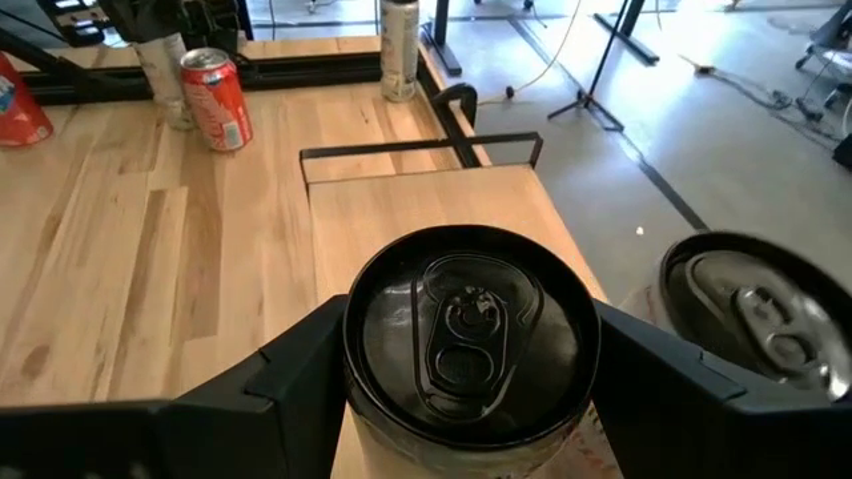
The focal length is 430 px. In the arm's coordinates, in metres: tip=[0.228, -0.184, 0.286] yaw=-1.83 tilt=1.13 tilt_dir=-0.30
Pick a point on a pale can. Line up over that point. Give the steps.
Pale can: at (469, 349)
Where the gripper would land: (476, 312)
Offset right in the image: about -0.005 m
Offset up in the image: about -0.017 m
Image right, in the arm's axes = (cos(yaw), sin(yaw)) = (cos(-1.83), sin(-1.83)) = (-0.256, -0.967)
Image up, in the arm's axes = (-sin(yaw), cos(yaw)) = (0.967, -0.256)
Move = offset right * image right + offset up * image up = -0.005 * (-0.256, -0.967) + (-0.017) * (0.967, -0.256) = (-0.015, 0.009) m
New position = tip + move = (0.228, -0.184) + (-0.015, 0.009) = (0.213, -0.175) m
Length of the move = sqrt((-0.015)^2 + 0.009^2) = 0.017 m
Lined up before moving (within 0.02 m)? 0.017 < 0.02, so yes
